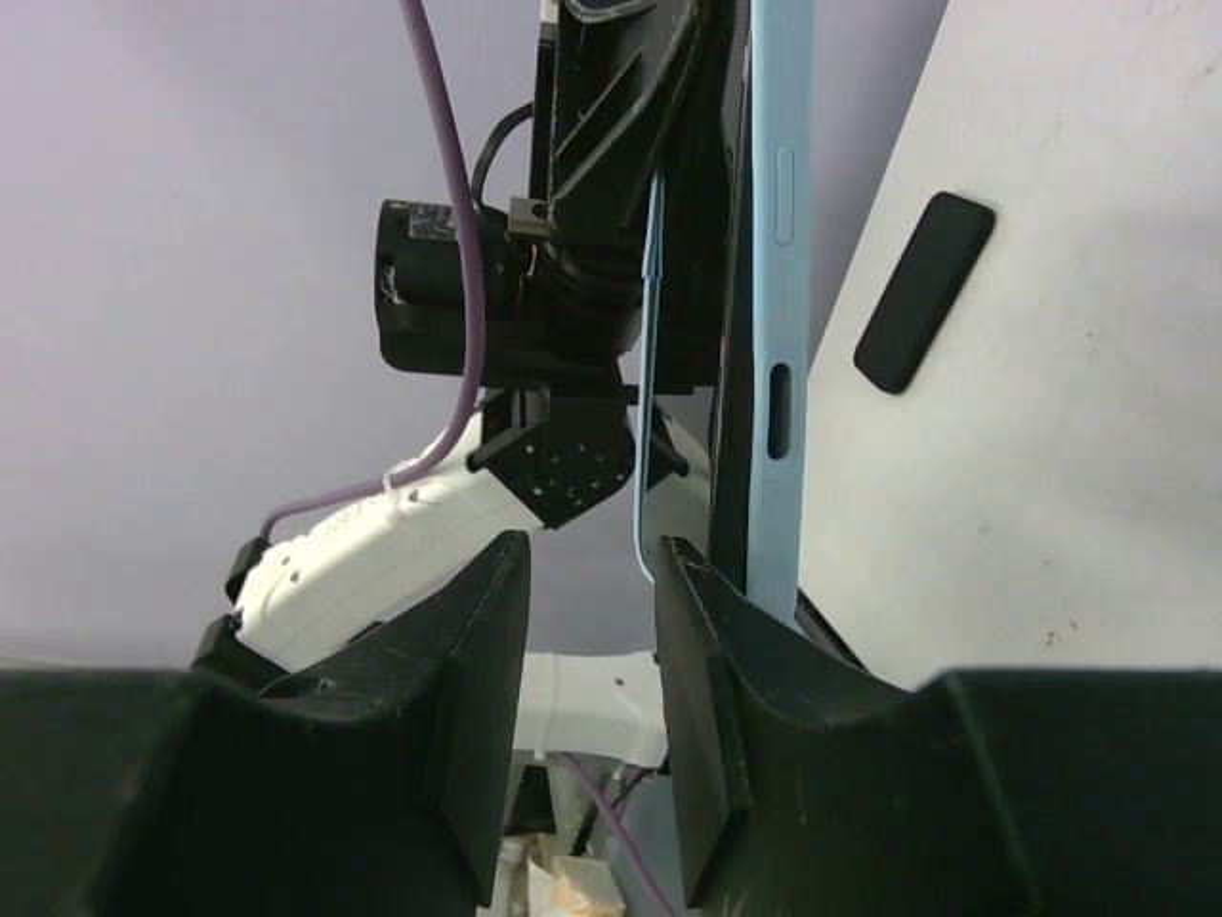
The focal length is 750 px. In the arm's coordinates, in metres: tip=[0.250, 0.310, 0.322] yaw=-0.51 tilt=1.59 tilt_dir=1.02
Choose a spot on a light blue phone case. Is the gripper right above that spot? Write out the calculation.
Light blue phone case: at (783, 514)
Spot straight below the gripper: (761, 586)
Error right in the picture ~ 0.011 m
Error up in the picture ~ 0.012 m
Picture right, in the arm's axes = (cos(yaw), sin(yaw)) = (cos(-0.51), sin(-0.51)) = (0.873, -0.488)
Picture up, in the arm's axes = (-sin(yaw), cos(yaw)) = (0.488, 0.873)
Move = error right * picture right + error up * picture up = 0.011 * (0.873, -0.488) + 0.012 * (0.488, 0.873) = (0.015, 0.005) m
Goal = tip + move = (0.250, 0.310) + (0.015, 0.005) = (0.265, 0.315) m
Distance to move = sqrt(0.015**2 + 0.005**2) = 0.016 m
Lined up (within 0.02 m)? 0.016 < 0.02, so yes
